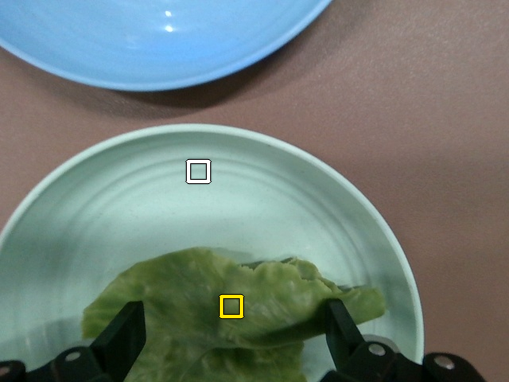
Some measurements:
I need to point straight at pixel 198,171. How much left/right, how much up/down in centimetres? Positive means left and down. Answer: +1.6, -7.1
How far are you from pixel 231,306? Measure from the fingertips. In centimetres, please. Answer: 3.0
